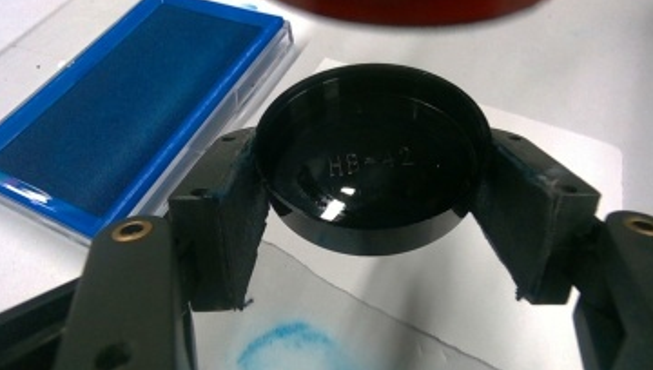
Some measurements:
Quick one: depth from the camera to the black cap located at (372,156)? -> 3.6 inches.
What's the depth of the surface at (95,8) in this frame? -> 9.9 inches.
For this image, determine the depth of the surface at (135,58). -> 7.8 inches.
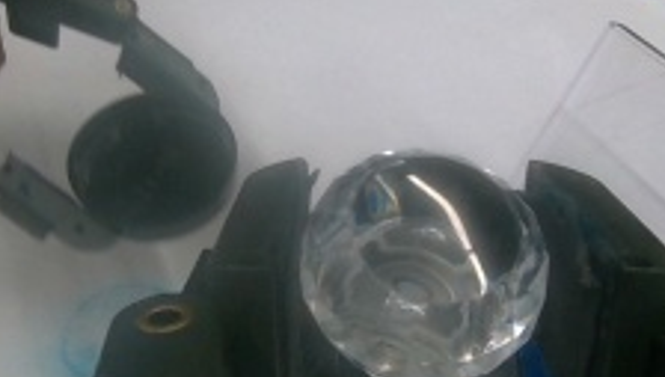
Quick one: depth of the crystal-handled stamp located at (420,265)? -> 3.2 inches.
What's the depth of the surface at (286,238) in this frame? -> 3.3 inches.
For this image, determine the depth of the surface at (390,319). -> 3.1 inches.
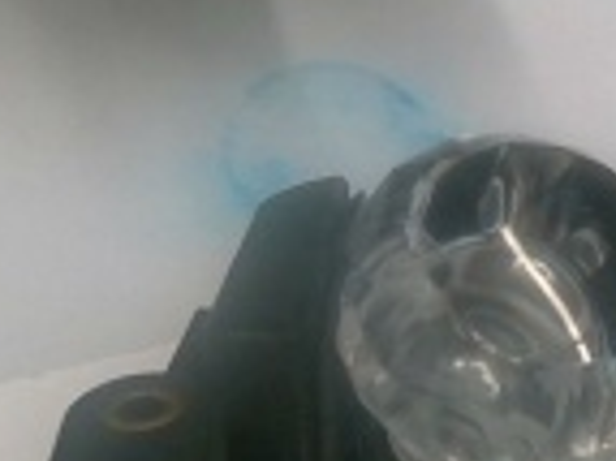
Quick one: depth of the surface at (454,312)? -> 3.2 inches.
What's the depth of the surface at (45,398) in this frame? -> 6.9 inches.
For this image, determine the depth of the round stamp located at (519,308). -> 3.1 inches.
